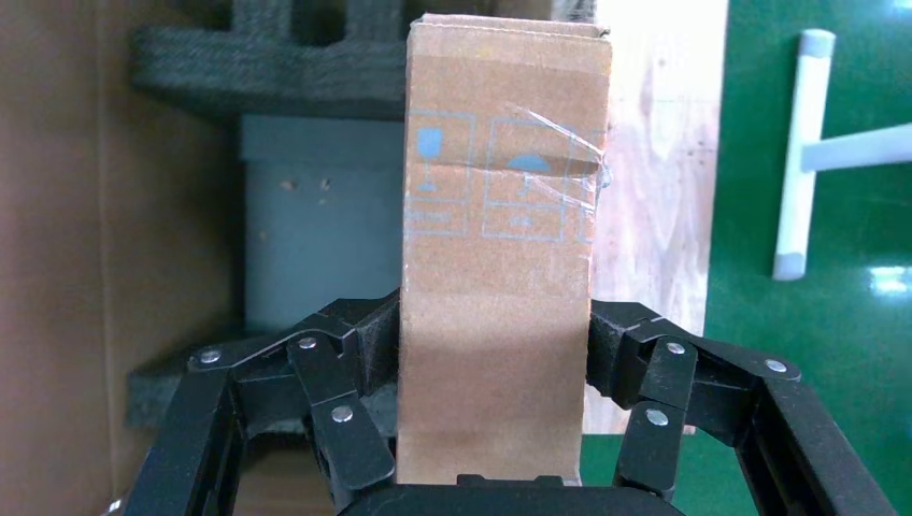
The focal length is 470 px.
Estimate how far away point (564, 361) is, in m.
0.127
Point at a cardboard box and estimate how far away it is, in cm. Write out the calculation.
Location: (508, 75)
Edge pixels: (403, 248), (590, 253)
Apparent size = sqrt((590 - 403)**2 + (253 - 248)**2) = 187 px
Actual size ~ 4.9 cm
Distance from the camera = focal length * actual size / apparent size = 470 * 4.9 / 187 = 12.3 cm
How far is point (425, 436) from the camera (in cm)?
12.9
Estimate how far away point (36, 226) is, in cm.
25.0
